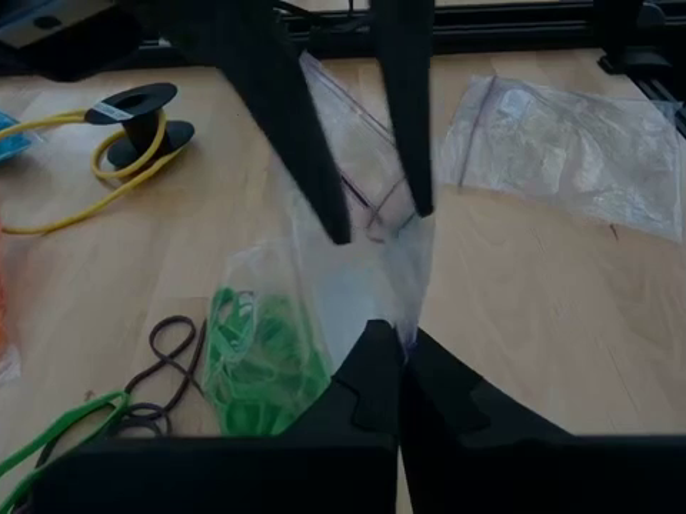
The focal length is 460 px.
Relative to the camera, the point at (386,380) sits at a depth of 7 cm.
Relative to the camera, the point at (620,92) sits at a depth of 39 cm.
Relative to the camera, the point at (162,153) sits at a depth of 34 cm.
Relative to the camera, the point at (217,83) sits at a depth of 44 cm.
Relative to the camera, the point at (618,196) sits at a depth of 30 cm.
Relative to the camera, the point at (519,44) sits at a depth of 45 cm.
